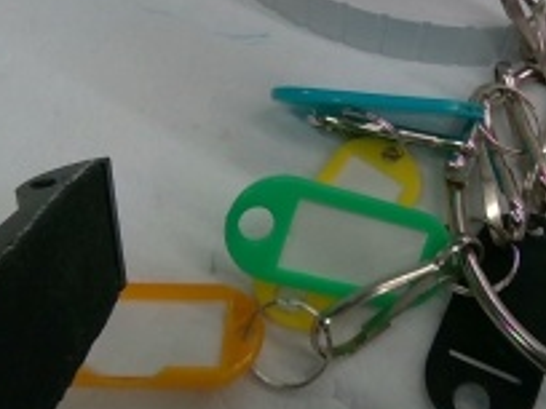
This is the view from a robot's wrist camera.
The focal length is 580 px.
point [531, 193] camera range = 5 in.
d_depth(point [108, 81], point [210, 340]) = 1 in.
lens-to-point [333, 388] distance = 5 in.
